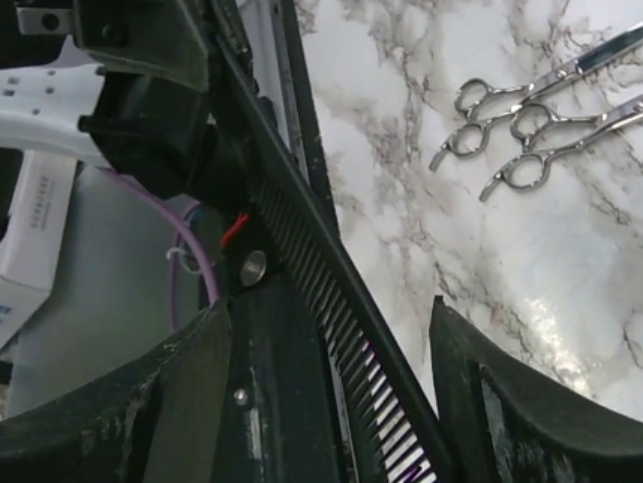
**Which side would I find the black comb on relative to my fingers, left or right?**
right

